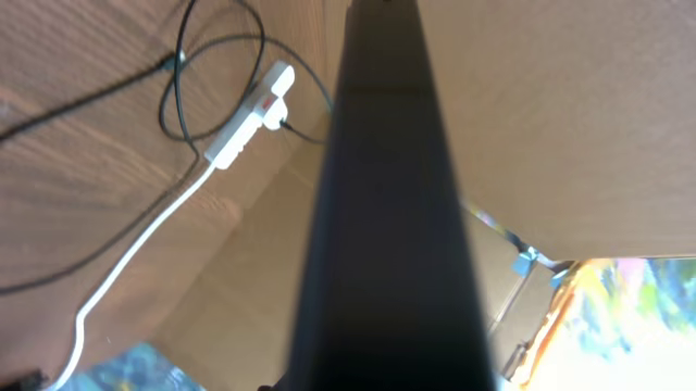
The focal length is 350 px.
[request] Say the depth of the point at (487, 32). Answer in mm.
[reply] Around 453 millimetres.
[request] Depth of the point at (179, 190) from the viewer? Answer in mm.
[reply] Around 571 millimetres.
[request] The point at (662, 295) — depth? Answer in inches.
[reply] Around 40.9 inches.
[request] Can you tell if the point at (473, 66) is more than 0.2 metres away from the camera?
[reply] Yes.
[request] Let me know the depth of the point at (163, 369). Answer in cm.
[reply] Around 93.2 centimetres.
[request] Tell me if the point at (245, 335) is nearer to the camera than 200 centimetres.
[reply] Yes.
